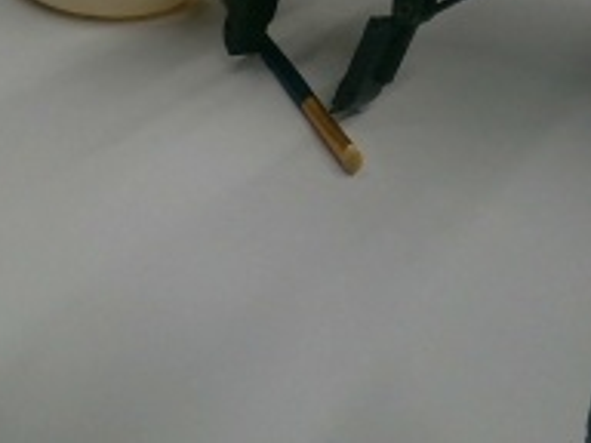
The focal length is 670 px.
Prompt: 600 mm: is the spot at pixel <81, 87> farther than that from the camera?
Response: No.

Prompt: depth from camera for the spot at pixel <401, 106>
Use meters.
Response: 0.311 m.

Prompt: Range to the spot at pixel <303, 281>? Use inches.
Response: 8.6 in.

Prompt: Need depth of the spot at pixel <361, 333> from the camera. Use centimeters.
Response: 20.8 cm.

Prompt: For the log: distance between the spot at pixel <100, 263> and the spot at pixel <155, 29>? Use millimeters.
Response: 155 mm.

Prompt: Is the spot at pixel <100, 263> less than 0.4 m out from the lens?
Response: Yes.

